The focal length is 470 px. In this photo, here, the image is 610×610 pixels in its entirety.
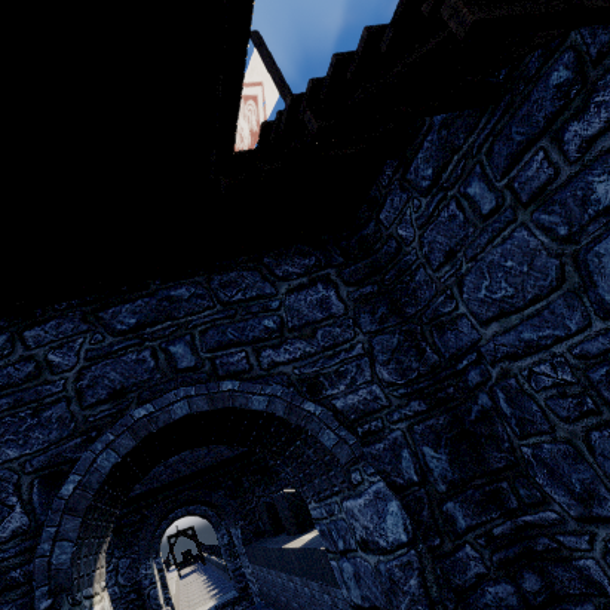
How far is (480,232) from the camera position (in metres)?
4.67

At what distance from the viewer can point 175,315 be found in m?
5.45

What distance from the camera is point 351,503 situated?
16.9 feet

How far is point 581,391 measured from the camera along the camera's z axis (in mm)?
4144

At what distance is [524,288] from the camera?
4379 mm

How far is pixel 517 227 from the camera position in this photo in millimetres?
4274

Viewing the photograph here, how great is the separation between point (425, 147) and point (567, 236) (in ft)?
5.85

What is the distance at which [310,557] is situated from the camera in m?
7.53

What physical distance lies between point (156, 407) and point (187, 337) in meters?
0.89

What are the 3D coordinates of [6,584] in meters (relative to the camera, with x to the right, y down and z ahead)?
(-2.62, 2.45, 3.96)

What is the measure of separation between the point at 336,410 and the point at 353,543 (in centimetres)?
156

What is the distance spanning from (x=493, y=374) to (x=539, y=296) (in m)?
1.12

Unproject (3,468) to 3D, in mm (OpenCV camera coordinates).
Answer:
(-2885, 1564, 4341)

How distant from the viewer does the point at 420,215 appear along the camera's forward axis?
5374mm

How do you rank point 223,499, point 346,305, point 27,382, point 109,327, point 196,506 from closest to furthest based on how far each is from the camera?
1. point 27,382
2. point 109,327
3. point 346,305
4. point 223,499
5. point 196,506

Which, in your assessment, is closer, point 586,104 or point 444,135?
point 586,104

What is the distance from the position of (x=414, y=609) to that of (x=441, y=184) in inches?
163

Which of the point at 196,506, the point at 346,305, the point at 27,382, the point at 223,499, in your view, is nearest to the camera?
the point at 27,382

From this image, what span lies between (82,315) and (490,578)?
519 cm

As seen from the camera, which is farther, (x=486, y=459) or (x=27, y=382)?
(x=486, y=459)

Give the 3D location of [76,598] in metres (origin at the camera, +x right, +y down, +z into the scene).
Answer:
(-2.05, 2.63, 4.07)

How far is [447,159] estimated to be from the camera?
15.7 feet

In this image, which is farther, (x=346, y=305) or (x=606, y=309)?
(x=346, y=305)
